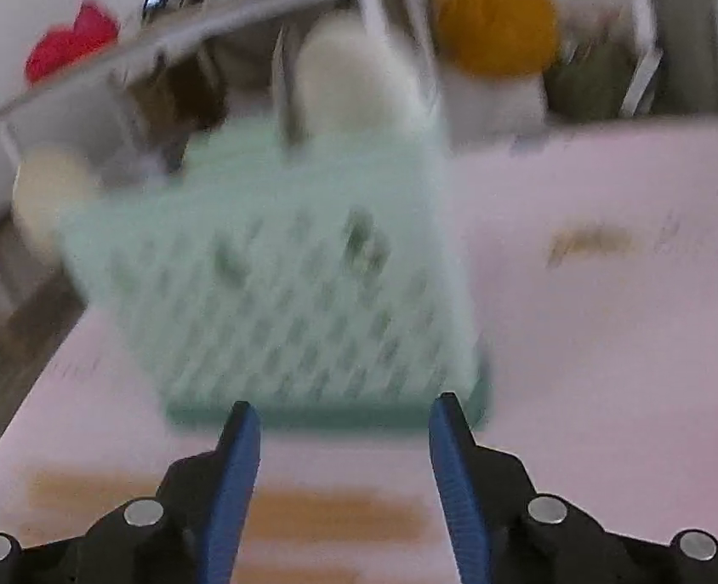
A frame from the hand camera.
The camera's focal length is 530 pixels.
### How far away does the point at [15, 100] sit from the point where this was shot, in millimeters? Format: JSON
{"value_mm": 1097}

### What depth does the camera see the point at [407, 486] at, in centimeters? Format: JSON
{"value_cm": 21.5}

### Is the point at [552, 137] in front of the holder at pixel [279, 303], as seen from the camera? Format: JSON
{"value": false}

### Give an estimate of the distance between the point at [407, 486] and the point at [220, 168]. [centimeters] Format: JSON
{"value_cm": 15.0}

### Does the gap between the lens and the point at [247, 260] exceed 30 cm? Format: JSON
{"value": false}

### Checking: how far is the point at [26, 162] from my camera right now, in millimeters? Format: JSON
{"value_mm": 212}

